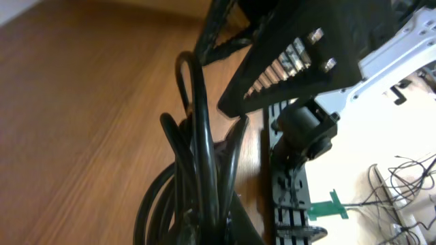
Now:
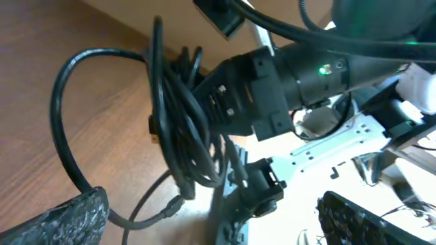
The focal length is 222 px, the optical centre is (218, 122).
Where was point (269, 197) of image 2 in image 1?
[320, 133]
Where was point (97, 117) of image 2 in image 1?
[126, 102]
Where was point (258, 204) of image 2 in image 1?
[309, 144]
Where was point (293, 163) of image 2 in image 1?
[343, 91]
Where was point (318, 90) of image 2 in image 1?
moved
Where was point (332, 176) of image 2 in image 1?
[396, 102]
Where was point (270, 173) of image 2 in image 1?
[317, 110]
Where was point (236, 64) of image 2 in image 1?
moved
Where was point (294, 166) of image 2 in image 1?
[345, 94]
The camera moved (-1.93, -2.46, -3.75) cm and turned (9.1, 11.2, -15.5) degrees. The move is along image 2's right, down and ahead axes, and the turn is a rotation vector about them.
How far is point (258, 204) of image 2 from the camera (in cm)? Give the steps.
Same point in image 1: (309, 144)
Lens distortion: small
Corrected for the turn = (309, 144) rotated by (-9.1, -11.2, 15.5) degrees = (251, 196)
Parallax in y = 196 - 204 = -8 px, too small to triangulate
Estimated depth: about 38.2 cm
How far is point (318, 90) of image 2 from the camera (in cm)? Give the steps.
Same point in image 1: it moved, so can't triangulate
Estimated depth: about 17.9 cm
